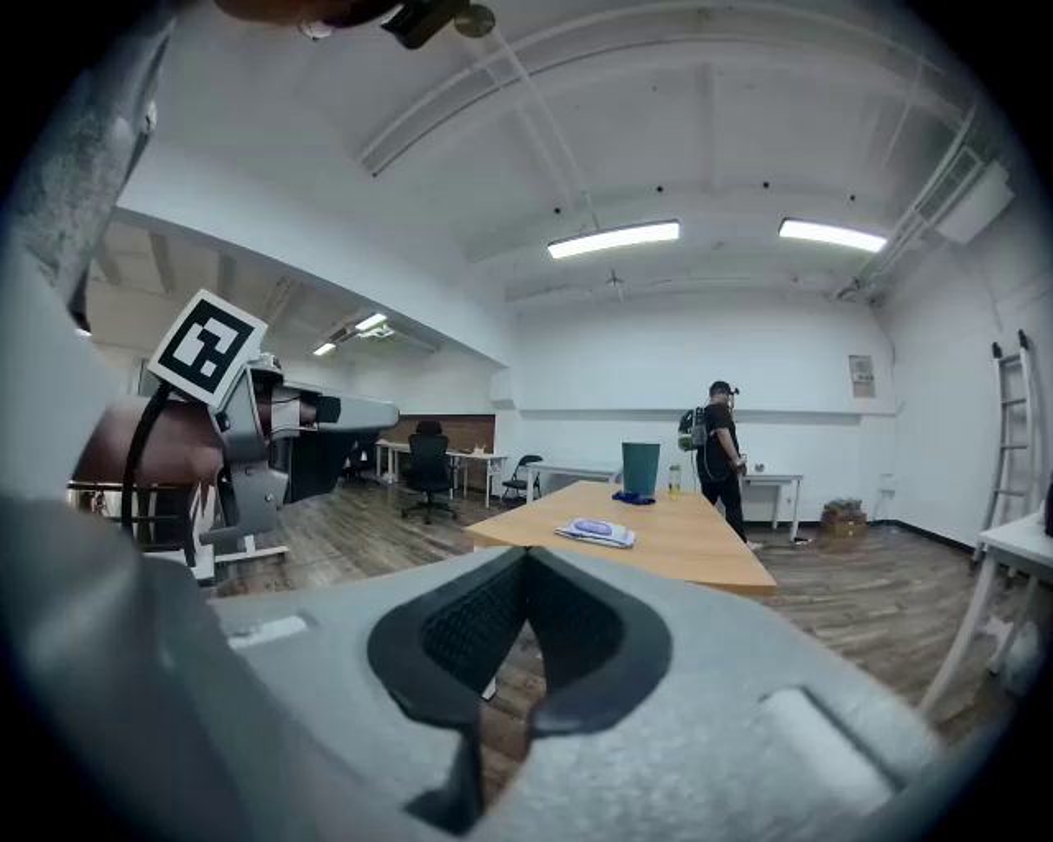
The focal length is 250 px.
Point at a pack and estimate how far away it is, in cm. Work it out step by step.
Pixel: (594, 532)
Opposite edges: (564, 526), (634, 539)
Apparent size = √((634 − 564)² + (539 − 526)²) = 71 px
True size ≈ 20.1 cm
Distance from the camera = focal length × true size ÷ apparent size = 250 × 20.1 ÷ 71 = 70.8 cm
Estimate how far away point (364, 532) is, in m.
2.041
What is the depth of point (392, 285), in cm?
188.9
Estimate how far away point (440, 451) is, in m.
2.996
